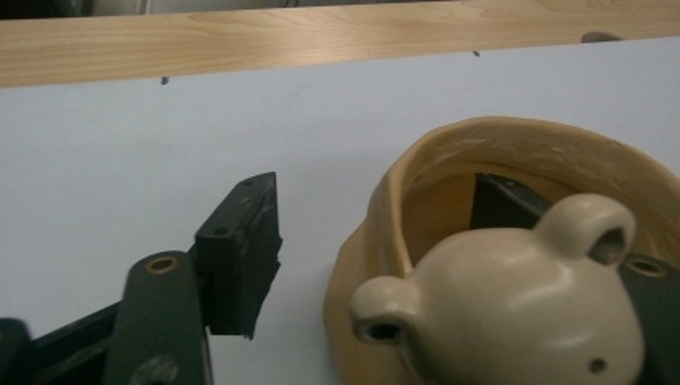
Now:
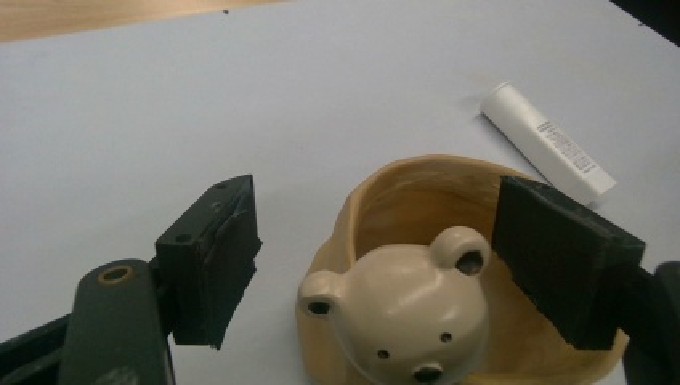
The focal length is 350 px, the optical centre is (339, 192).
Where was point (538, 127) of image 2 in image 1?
out of view
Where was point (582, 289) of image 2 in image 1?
on the gripper
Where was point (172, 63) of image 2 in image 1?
[431, 110]
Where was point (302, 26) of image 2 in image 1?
[560, 79]
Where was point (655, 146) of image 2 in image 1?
out of view
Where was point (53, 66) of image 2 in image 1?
[316, 99]
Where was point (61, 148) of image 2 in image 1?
[337, 200]
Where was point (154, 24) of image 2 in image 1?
[404, 61]
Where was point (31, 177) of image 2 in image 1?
[313, 231]
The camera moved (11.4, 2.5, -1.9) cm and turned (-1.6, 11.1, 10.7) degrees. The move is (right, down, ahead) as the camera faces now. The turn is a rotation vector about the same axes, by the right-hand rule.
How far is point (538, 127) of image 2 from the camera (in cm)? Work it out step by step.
Same point in image 1: out of view, so can't triangulate
Depth ≈ 21.3 cm
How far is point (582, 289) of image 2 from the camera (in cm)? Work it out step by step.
Same point in image 1: it moves with the camera, so can't triangulate
Depth ≈ 6.6 cm
